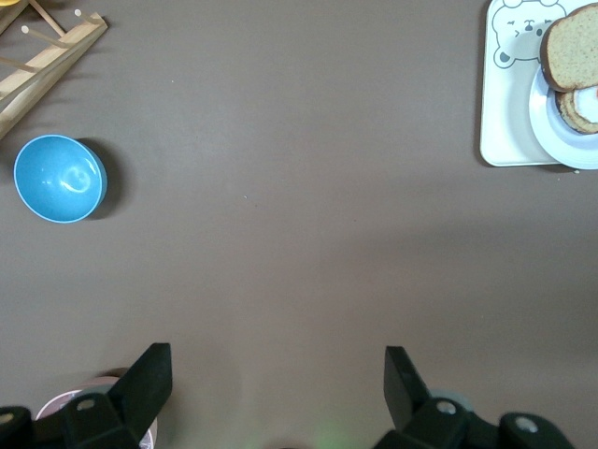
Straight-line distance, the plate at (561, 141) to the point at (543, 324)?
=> 32.6 cm.
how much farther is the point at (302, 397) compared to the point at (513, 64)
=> 10.5 cm.
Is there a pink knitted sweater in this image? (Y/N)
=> N.
